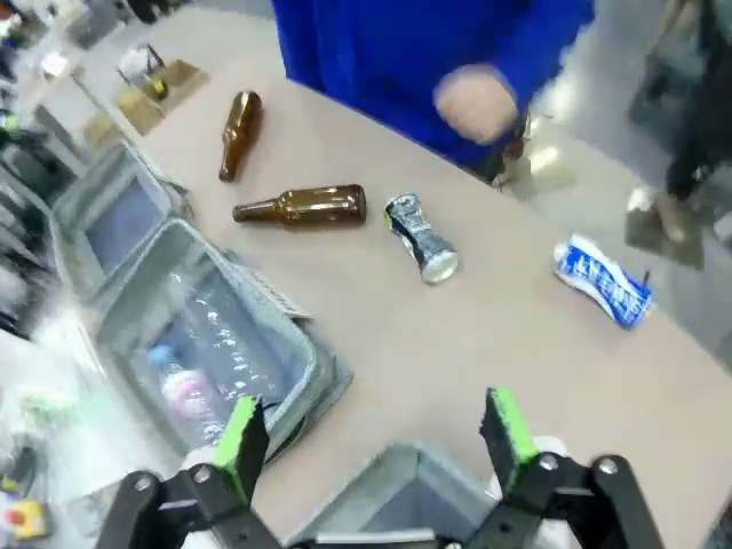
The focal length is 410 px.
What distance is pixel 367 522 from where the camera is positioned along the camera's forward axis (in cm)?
40.0

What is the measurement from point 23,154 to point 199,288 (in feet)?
7.427

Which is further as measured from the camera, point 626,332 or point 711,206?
point 711,206

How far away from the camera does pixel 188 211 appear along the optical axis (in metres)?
0.621

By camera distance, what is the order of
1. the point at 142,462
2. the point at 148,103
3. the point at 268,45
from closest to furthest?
1. the point at 142,462
2. the point at 148,103
3. the point at 268,45

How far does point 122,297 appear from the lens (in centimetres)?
48.6

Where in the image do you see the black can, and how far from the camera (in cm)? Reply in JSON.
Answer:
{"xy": [422, 237], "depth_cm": 48.9}

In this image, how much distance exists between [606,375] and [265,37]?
2.830 metres

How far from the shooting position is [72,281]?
0.560 m

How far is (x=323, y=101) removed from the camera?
27.24 inches

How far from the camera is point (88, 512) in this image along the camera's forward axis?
49.5cm

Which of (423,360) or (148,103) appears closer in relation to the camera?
(423,360)

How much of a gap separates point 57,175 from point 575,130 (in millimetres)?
2777

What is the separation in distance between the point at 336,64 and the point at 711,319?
1527mm

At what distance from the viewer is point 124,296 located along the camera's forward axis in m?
0.488

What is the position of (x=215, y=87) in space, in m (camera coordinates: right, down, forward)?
(-0.328, -0.425, 0.790)

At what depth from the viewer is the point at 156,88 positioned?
6.900ft

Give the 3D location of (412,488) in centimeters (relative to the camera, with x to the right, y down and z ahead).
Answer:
(5.0, 22.4, 40.8)
